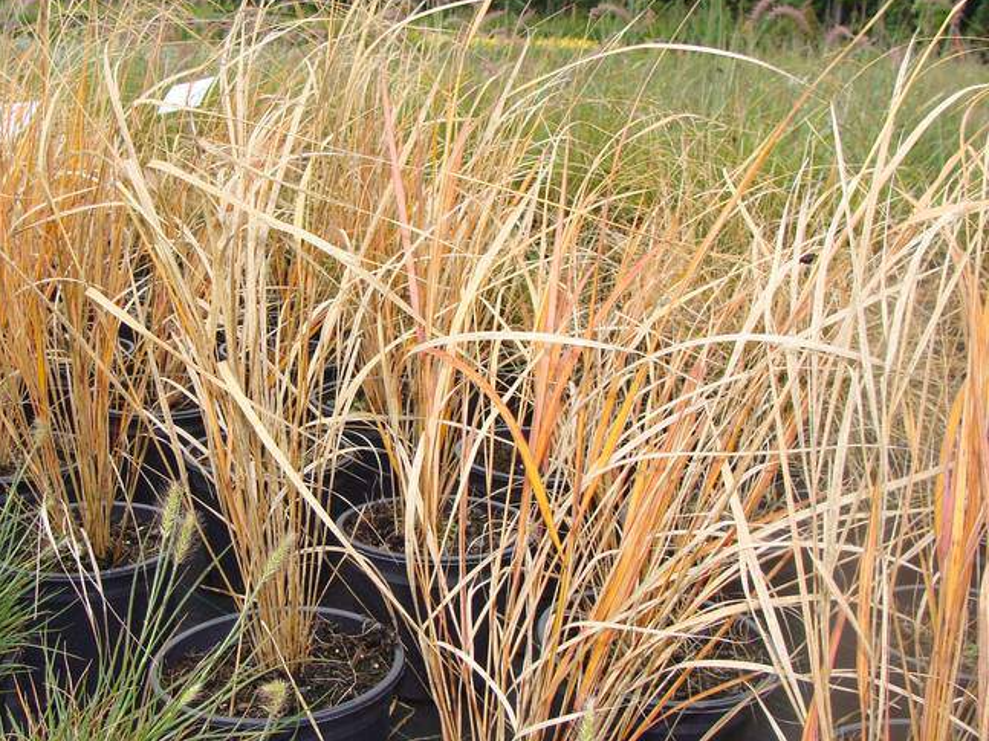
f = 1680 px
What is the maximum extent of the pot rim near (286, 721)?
22.4 centimetres
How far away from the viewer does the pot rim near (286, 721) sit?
144.3 centimetres
